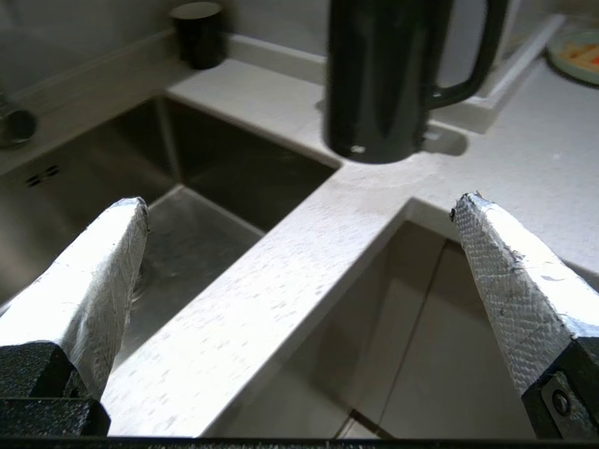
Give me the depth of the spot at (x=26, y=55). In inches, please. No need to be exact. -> ~21 in
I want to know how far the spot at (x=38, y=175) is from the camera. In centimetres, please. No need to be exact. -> ~53 cm
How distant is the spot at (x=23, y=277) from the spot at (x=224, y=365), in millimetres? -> ~427 mm
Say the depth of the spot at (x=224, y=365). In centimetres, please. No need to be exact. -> ~32 cm
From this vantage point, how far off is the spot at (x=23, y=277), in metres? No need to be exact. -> ~0.56 m
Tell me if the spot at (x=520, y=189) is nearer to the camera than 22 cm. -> no
